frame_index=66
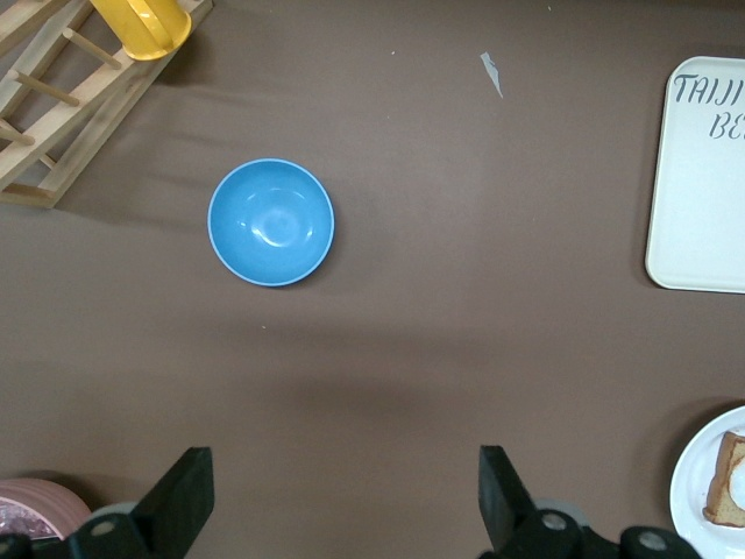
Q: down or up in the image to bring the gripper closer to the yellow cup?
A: up
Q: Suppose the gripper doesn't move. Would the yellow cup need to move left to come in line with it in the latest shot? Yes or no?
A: no
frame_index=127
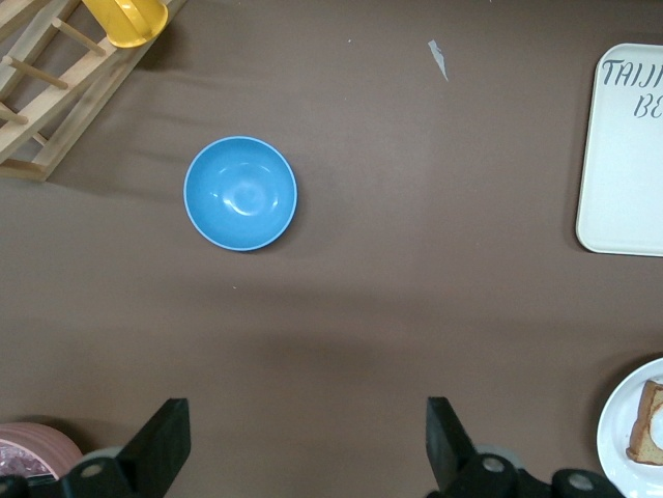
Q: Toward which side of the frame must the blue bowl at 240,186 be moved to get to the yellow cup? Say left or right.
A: left
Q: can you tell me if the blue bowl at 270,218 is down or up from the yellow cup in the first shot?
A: down
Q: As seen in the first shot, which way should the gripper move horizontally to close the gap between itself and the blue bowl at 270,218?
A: left
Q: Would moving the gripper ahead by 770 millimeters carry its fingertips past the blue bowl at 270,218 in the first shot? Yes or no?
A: yes
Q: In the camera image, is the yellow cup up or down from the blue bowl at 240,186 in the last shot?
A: up
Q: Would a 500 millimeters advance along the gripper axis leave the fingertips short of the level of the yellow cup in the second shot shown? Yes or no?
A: no
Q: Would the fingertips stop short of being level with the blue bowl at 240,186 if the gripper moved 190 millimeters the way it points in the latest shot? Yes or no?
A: yes
